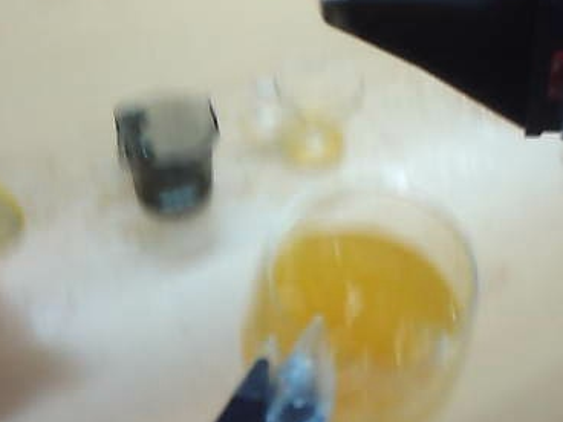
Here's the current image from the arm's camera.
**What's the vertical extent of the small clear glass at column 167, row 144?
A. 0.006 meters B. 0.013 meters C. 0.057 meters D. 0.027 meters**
C. 0.057 meters

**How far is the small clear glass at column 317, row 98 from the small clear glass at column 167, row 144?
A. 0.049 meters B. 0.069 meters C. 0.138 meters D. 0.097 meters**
C. 0.138 meters

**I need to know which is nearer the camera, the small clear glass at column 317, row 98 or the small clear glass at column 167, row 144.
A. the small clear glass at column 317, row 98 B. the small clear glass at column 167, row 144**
B. the small clear glass at column 167, row 144

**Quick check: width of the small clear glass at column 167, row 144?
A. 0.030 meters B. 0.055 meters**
B. 0.055 meters

